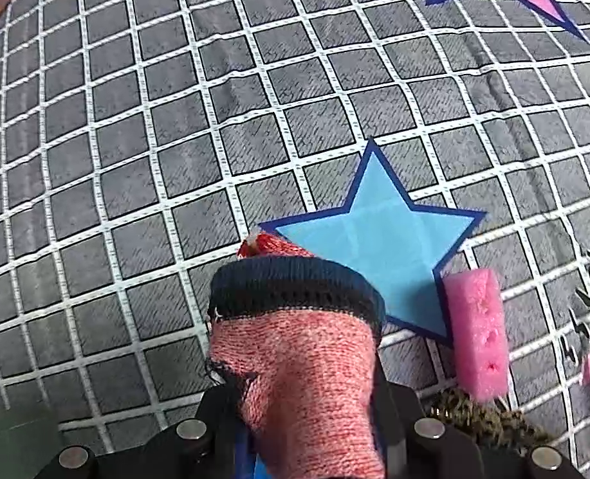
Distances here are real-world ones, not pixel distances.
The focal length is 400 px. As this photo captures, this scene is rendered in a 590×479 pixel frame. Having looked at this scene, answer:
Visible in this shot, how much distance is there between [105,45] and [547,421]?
1.393 feet

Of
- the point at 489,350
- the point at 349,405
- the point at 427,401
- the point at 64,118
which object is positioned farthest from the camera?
the point at 64,118

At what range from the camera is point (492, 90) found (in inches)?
9.72

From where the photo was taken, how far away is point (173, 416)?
213mm

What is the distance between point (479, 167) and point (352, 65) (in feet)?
0.361

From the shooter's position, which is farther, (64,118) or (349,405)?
(64,118)

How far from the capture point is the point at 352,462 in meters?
0.062

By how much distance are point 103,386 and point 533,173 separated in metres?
0.318

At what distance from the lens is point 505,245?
22.9 cm

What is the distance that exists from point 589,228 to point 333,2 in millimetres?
254

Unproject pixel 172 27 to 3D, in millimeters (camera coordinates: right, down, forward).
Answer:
(-94, -162, 259)

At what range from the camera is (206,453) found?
71 millimetres

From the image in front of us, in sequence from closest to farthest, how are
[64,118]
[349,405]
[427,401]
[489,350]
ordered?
[349,405], [489,350], [427,401], [64,118]

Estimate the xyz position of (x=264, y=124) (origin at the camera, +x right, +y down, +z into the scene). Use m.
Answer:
(-0.020, -0.073, 0.243)

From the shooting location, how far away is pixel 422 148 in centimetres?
24.0

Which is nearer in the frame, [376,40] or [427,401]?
[427,401]

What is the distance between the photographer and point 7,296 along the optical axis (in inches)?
8.85

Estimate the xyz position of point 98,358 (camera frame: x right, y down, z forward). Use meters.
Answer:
(-0.124, 0.073, 0.219)

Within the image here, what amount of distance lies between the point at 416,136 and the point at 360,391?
0.203m

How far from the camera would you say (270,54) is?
254 mm

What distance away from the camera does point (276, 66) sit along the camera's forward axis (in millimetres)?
251

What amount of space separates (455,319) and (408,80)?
0.162 m

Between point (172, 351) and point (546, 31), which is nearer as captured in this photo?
point (172, 351)
